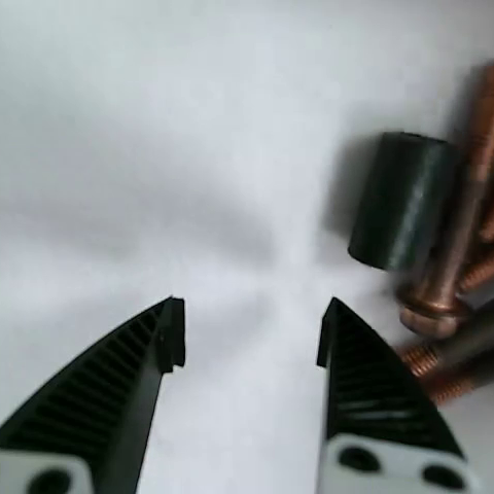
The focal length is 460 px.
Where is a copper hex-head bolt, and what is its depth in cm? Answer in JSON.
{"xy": [431, 311], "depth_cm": 13.5}
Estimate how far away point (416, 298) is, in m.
0.138
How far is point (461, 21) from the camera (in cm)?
11.9
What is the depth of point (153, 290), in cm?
14.8
